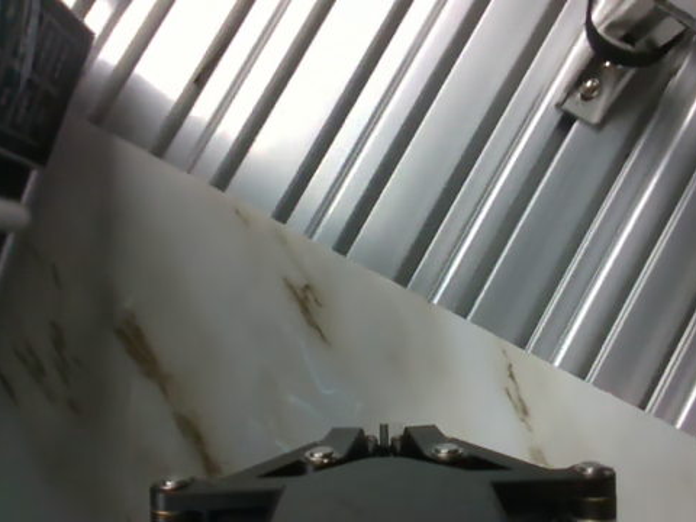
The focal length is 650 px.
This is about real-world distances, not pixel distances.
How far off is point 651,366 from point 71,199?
1.147 feet

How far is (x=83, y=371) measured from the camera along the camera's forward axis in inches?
15.04

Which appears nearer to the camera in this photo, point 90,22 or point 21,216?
point 21,216

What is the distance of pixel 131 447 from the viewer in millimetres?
380

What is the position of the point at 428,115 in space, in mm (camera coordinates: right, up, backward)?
(48, 87, -388)

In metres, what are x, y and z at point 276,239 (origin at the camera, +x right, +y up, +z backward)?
(-0.041, 0.012, -0.382)

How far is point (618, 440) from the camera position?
1.226 ft

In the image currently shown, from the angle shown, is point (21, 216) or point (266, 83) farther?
point (266, 83)

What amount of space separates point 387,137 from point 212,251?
122 millimetres

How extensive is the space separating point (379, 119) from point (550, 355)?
173 millimetres

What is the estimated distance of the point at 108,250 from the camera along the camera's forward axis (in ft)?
1.263

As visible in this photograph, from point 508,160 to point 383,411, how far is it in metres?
0.165

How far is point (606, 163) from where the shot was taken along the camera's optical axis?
385 mm

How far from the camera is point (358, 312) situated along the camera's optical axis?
0.380 metres

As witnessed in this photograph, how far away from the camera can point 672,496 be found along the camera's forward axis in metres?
0.371

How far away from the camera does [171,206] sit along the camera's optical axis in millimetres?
385

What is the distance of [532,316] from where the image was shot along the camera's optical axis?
38.1 centimetres

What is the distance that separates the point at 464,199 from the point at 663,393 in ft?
0.537

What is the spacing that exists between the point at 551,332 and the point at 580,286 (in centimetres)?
3.3

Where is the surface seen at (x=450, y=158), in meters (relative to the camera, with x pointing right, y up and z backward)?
(0.061, 0.061, -0.387)

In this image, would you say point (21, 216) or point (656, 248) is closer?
point (21, 216)
